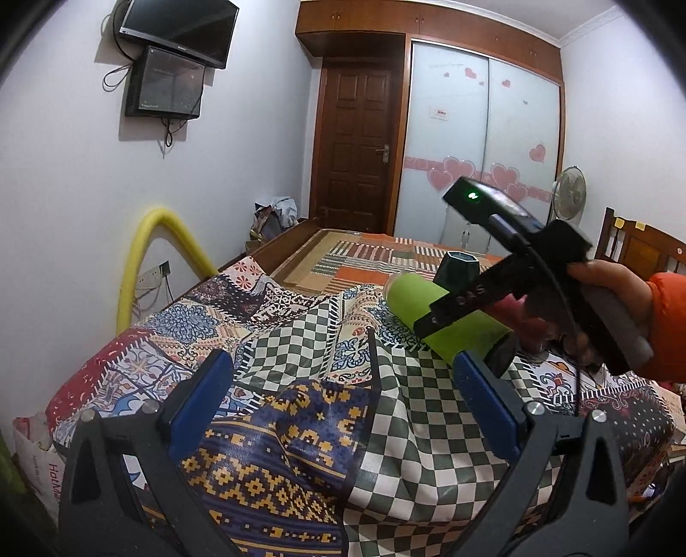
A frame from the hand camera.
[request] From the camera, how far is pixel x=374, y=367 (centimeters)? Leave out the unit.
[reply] 21.8
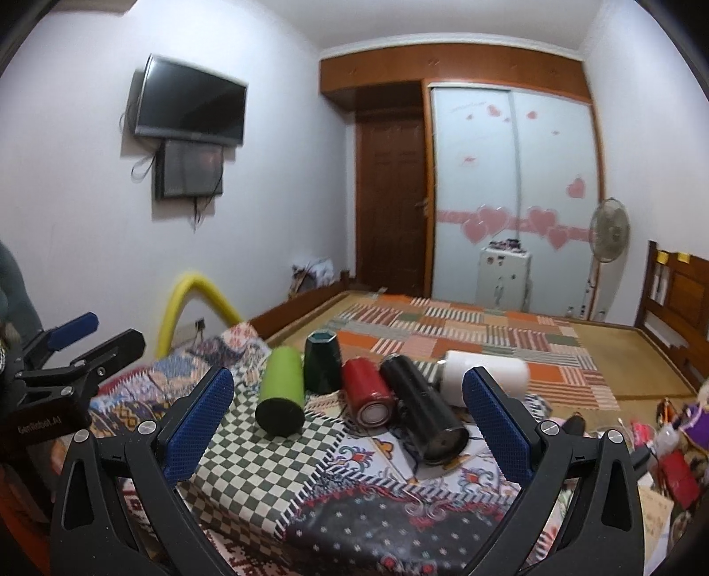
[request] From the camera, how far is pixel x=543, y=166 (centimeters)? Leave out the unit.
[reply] 155.1
